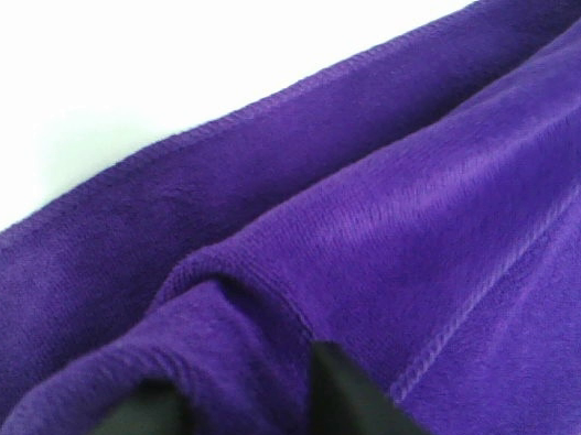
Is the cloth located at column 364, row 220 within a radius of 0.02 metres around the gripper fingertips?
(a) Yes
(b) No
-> (b)
